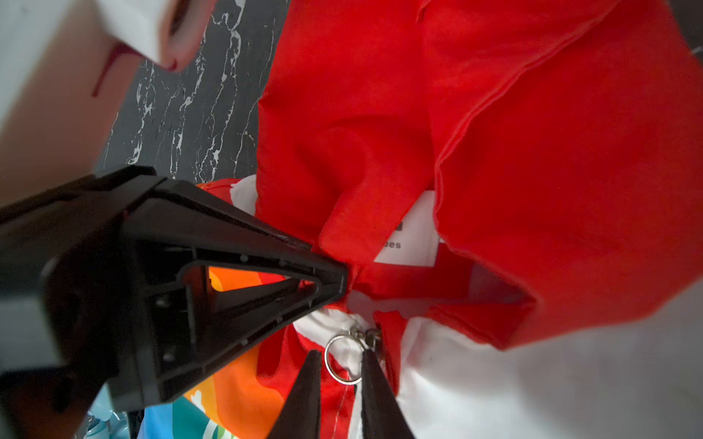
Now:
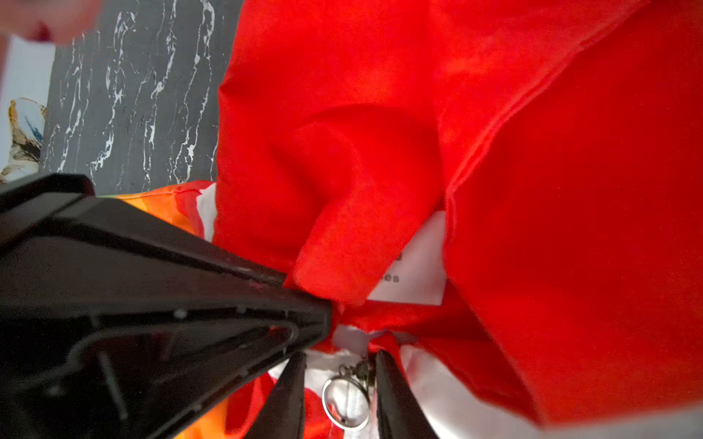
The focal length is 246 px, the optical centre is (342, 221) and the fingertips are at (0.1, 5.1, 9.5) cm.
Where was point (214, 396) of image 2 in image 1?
[256, 335]
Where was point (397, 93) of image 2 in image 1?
[397, 105]
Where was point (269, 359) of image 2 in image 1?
[298, 309]
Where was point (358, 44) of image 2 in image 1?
[368, 70]
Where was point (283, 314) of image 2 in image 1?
[312, 271]
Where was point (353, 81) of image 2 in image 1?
[364, 97]
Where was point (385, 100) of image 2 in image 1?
[388, 111]
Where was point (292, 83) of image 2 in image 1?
[314, 96]
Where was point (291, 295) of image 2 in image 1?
[317, 256]
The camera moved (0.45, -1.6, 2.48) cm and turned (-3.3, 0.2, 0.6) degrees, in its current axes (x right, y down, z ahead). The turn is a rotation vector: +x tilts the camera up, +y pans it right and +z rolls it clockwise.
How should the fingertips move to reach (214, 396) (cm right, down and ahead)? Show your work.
Same point in image 1: (256, 335)
Lens distortion: small
With the camera's turn undone = (256, 335) rotated by (3.3, -0.2, -0.6) degrees = (258, 319)
Parallax in y = 319 − 396 = -77 px
Pixels from centre = 319 − 221 = 98 px
Depth = (focal length × move down − pixels from centre × move ahead) ÷ parallax = (246 × (-1.6) − 98 × 2.48) ÷ (-77) = (-393.6 − 243.04) ÷ (-77) = -636.64 ÷ (-77) = 8.3 cm
Right of the camera ≈ -4.3 cm
Down from the camera ≈ 5.5 cm
Offset = (right, down, depth) − fingertips = (-4.3, 5.5, 8.3) − (0.1, 5.1, 9.5) = (-4.4, 0.4, -1.2) cm
Would the fingertips close on that exact spot? maybe
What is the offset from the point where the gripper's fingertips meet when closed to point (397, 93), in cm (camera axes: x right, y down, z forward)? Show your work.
Same point in image 1: (397, 105)
Lens distortion: small
With the camera's turn undone = (397, 105) rotated by (3.3, -0.2, -0.6) degrees = (396, 87)
Parallax in y = 87 − 93 = -6 px, too small to triangulate
Depth ≈ 8.4 cm
Right of the camera ≈ 1.9 cm
Down from the camera ≈ -4.1 cm
Offset = (right, down, depth) − fingertips = (1.9, -4.1, 8.4) − (0.1, 5.1, 9.5) = (1.8, -9.2, -1.1) cm
Would the fingertips close on that exact spot? no
